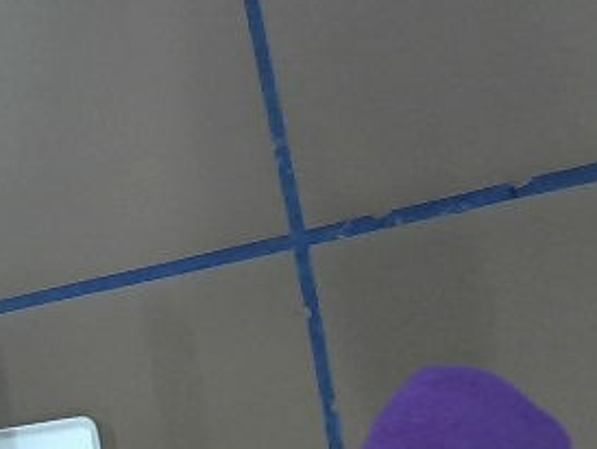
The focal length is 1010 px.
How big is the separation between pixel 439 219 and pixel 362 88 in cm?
9.1

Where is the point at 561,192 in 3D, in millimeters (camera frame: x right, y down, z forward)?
(139, -16, 564)

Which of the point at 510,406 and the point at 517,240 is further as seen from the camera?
the point at 517,240

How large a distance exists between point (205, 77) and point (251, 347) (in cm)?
17.6

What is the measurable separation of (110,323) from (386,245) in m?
0.200

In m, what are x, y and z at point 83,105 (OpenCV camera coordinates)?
(-0.148, -0.082, 0.689)

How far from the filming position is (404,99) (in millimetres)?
601

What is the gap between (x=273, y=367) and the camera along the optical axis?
2.045ft

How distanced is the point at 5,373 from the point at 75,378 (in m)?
0.062

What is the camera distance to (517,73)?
0.577 meters

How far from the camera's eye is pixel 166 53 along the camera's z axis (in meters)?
0.665

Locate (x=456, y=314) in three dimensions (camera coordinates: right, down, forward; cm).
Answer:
(8.8, 5.1, 58.1)

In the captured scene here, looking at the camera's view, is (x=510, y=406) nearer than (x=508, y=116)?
Yes

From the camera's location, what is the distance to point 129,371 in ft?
2.178

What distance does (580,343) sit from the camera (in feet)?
1.822

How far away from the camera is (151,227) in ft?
2.174

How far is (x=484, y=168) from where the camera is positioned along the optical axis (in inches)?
22.85

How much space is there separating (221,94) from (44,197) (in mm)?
153

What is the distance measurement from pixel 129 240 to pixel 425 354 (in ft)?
0.697

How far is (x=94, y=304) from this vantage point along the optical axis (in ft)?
2.223
